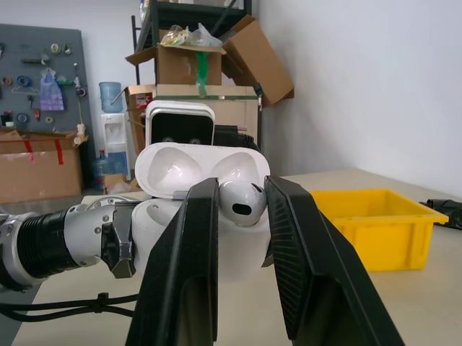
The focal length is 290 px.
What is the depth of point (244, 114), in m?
1.103
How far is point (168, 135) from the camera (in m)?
0.186
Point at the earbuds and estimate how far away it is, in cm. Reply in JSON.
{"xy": [242, 199], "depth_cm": 9.6}
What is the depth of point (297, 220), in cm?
6.8
